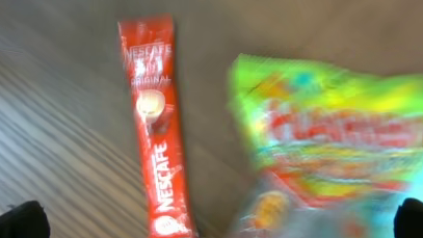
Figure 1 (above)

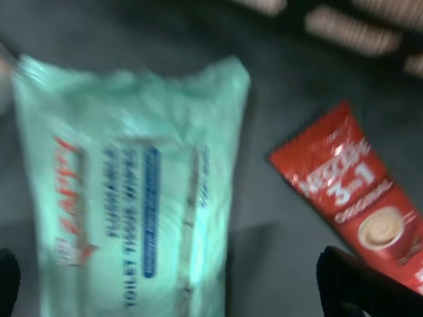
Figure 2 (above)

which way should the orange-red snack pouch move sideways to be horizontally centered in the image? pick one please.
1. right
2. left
2
